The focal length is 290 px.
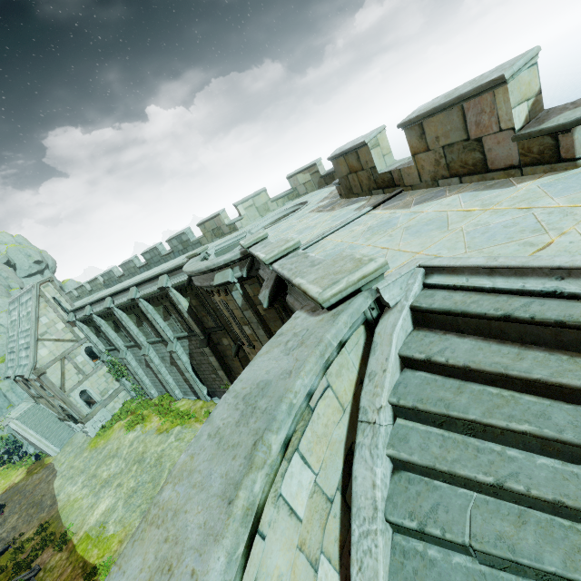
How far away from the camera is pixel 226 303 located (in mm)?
12047

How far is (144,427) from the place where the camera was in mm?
22469

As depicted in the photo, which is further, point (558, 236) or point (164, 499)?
point (558, 236)

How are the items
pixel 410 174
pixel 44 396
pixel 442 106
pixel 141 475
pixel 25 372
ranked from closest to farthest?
pixel 442 106, pixel 410 174, pixel 141 475, pixel 25 372, pixel 44 396

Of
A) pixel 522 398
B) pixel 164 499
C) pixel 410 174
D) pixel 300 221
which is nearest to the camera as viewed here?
pixel 164 499

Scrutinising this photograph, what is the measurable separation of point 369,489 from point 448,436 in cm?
88

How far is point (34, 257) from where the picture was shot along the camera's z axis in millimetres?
49312

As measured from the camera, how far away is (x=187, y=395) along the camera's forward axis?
78.2ft

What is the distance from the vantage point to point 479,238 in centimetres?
344

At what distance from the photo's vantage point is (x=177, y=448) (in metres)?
18.5

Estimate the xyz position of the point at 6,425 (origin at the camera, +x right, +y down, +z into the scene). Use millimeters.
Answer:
(-27008, 12834, 27656)

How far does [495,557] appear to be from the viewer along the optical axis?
2166 mm

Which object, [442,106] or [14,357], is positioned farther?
[14,357]

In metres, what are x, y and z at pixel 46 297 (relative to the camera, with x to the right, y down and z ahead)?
(-20.79, 0.58, 24.78)

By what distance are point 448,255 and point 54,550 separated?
81.1 ft

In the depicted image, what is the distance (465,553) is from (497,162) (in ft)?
17.0

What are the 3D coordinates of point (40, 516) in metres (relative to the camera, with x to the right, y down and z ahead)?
(-17.02, 15.35, 19.77)

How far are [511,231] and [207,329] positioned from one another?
17217 millimetres

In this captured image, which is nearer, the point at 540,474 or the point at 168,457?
the point at 540,474

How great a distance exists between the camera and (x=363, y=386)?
3135 millimetres

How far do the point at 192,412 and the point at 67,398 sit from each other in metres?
12.2

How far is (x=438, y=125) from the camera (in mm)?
5289

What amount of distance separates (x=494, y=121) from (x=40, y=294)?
31.5 metres
